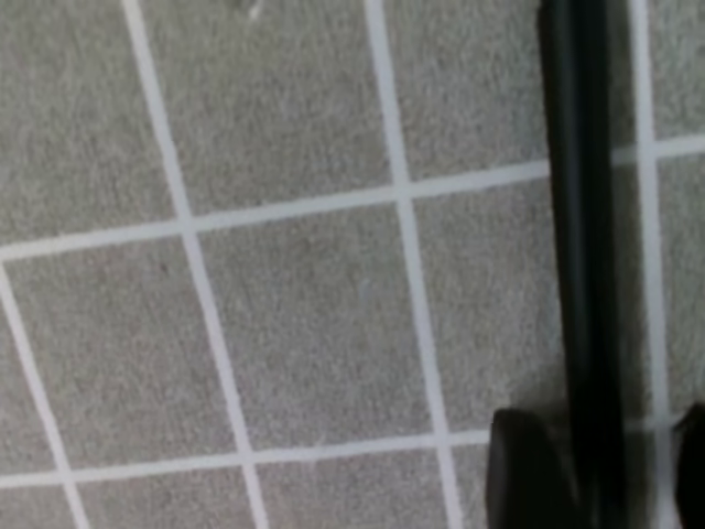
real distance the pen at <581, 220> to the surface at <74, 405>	0.103 metres
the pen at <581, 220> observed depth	0.105 metres
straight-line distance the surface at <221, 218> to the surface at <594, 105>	0.064 metres
